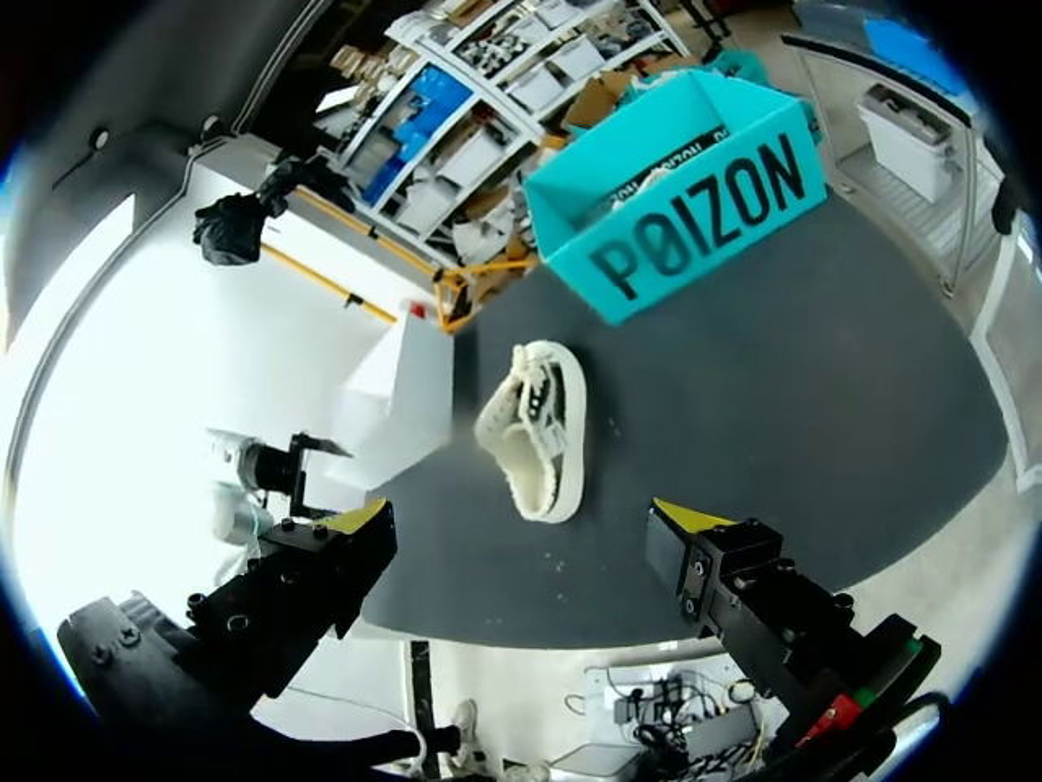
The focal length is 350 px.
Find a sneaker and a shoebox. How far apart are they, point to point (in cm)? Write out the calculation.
Sneaker: at (536, 427), depth ~ 39.1 cm
Shoebox: at (692, 196), depth ~ 30.7 cm
Difference in the image plane ~ 31.1 cm
Depth difference = 39.1 - 30.7 = 8.4 cm
Straight-line distance = sqrt(difference in the image plane**2 + depth difference**2) = sqrt(31.1**2 + 8.4**2) = 32.2 cm
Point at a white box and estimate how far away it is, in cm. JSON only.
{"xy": [399, 393], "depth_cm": 61.3}
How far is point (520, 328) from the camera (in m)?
0.65
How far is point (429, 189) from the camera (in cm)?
197.9
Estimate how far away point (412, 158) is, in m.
1.80
